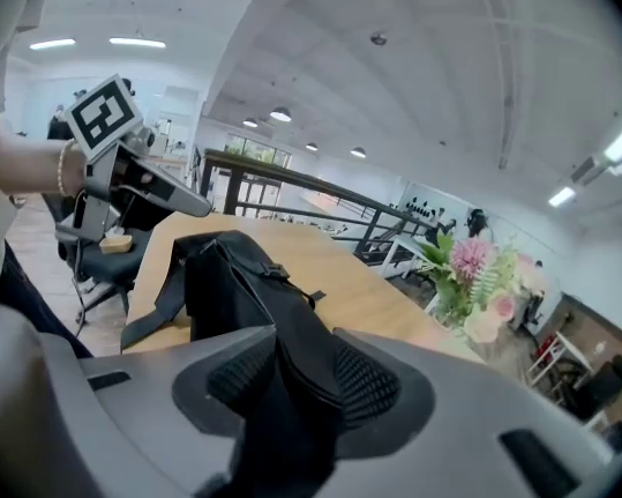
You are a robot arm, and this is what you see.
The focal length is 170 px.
Operator: Which is the far one, the spot at (264, 228) or the spot at (166, 237)?
Robot: the spot at (264, 228)
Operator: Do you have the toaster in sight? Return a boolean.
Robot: false
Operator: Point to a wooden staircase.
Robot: This image doesn't seem to have a wooden staircase in it.
Operator: Point to the bag.
Robot: (233, 277)
